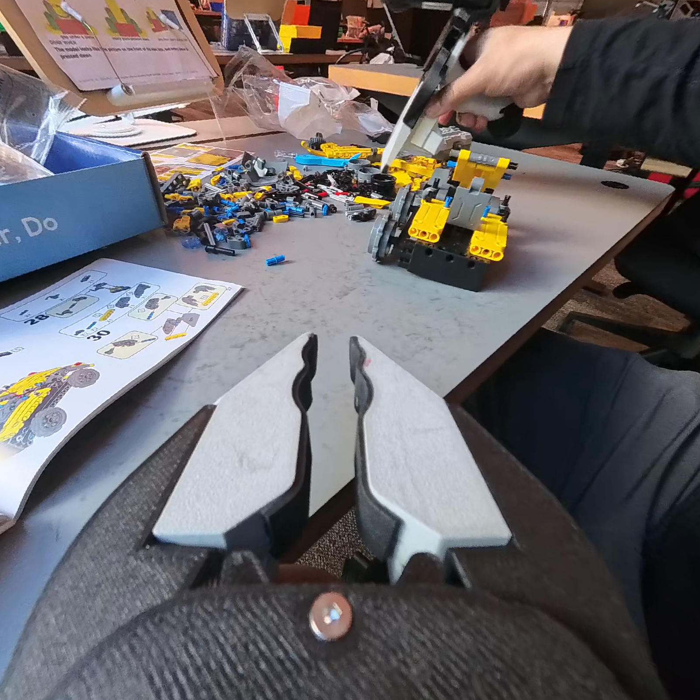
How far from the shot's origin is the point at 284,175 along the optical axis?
43.2cm

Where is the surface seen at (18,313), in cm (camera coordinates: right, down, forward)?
(-21.0, -2.3, 21.5)

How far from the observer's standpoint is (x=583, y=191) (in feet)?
1.632

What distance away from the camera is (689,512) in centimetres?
22.1

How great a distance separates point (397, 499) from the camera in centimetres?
6.9

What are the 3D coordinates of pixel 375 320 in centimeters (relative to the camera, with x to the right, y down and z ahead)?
(1.7, -2.0, 24.2)

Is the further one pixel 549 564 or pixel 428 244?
pixel 428 244

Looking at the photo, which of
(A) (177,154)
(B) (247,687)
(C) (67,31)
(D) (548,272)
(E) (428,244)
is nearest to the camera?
(B) (247,687)

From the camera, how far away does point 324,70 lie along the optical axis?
6.690 feet

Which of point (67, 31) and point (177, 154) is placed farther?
point (177, 154)

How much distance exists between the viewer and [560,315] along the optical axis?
148.6 centimetres

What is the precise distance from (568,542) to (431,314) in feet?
0.659

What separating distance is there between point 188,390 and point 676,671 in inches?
10.62

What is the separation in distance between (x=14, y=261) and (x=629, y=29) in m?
0.538

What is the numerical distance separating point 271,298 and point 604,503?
0.936 feet

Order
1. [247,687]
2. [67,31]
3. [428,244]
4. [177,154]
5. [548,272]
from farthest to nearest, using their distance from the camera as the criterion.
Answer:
1. [177,154]
2. [67,31]
3. [548,272]
4. [428,244]
5. [247,687]

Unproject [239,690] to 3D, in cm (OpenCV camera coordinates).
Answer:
(-1.4, 4.2, 4.0)

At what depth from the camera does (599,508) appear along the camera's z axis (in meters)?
0.256

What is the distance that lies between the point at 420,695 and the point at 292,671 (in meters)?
0.016

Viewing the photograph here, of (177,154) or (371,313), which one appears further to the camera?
(177,154)

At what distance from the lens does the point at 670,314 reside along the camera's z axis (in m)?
1.525

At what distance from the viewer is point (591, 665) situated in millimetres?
46

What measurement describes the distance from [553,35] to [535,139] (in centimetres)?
34.4
